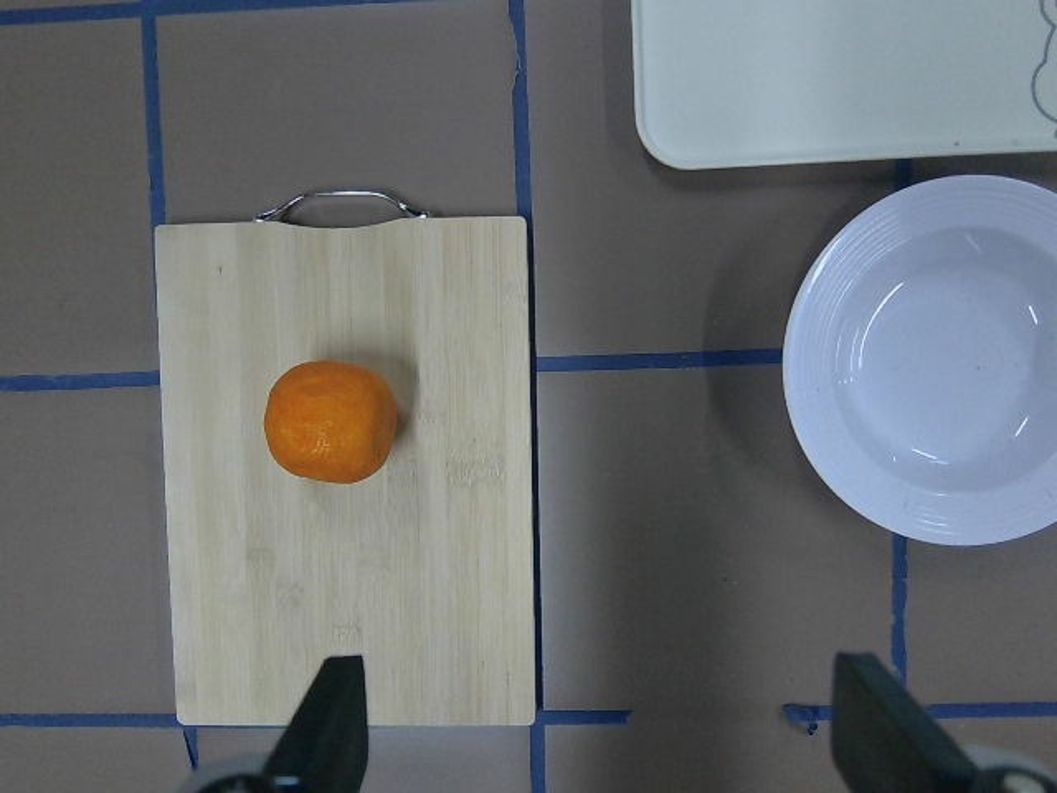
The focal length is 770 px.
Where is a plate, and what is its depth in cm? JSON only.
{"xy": [919, 356], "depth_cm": 48.7}
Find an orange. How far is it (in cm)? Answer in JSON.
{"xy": [332, 408], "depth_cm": 42.9}
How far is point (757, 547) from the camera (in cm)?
50.3
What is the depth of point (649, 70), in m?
0.481
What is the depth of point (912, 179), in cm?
48.4
